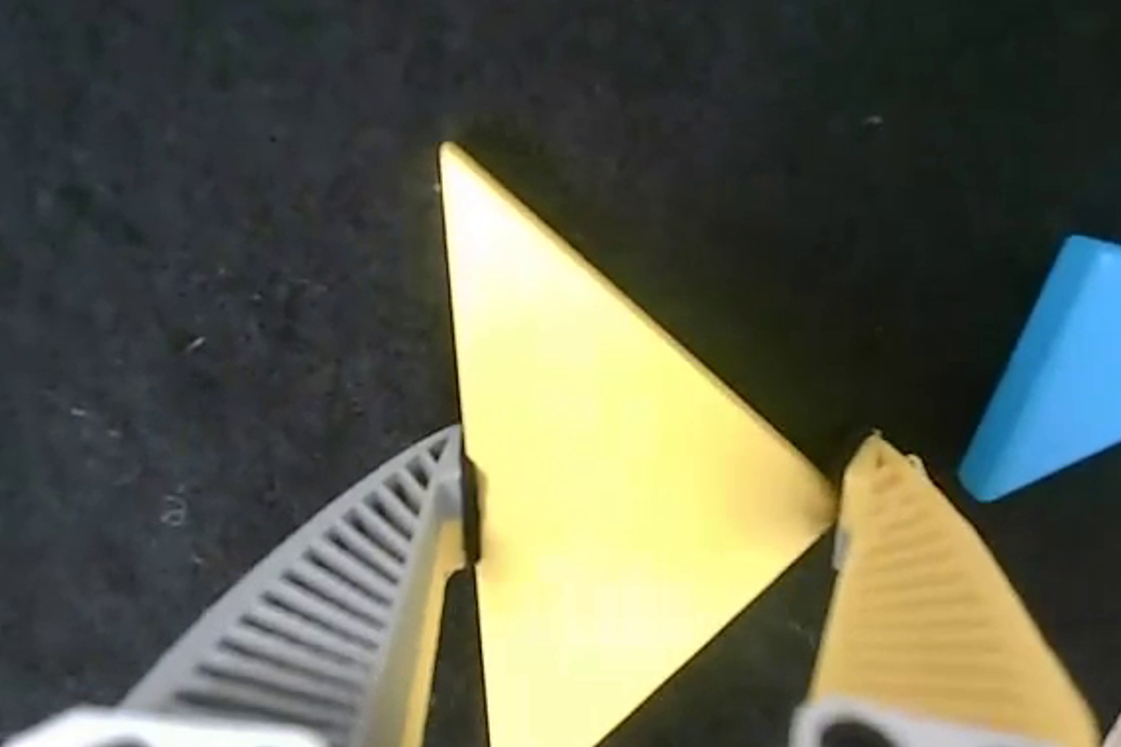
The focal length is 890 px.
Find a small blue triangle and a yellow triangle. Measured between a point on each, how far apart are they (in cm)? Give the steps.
Small blue triangle: at (1104, 364), depth: about 10.2 cm
Yellow triangle: at (644, 502), depth: about 10.9 cm
Difference across the image: about 5.4 cm
Depth difference = 10.9 - 10.2 = 0.7 cm
Straight-line distance = sqrt(difference across the image^2 + depth difference^2) = sqrt(5.4^2 + 0.7^2) = 5.4 cm
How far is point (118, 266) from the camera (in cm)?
10.8
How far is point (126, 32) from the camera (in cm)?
9.8
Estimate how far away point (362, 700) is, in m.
0.081
